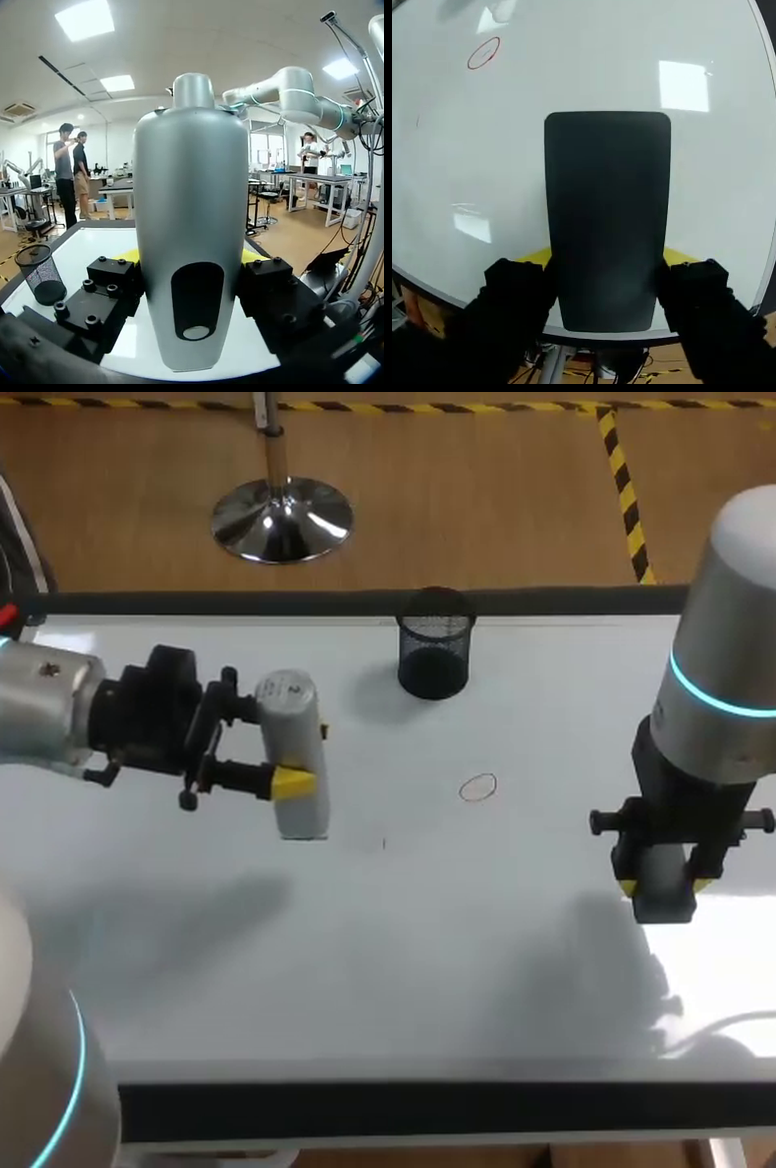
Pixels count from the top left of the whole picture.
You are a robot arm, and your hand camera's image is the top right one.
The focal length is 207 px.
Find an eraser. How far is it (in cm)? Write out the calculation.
Location: (608, 219)
Edges: (548, 222), (666, 222)
Apparent size = 666 − 548 = 118 px
Actual size ≈ 4.9 cm
Depth = focal length × actual size / apparent size = 207 × 4.9 / 118 = 8.6 cm
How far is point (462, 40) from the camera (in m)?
0.175
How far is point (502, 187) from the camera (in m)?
0.178
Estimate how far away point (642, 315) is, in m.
0.087
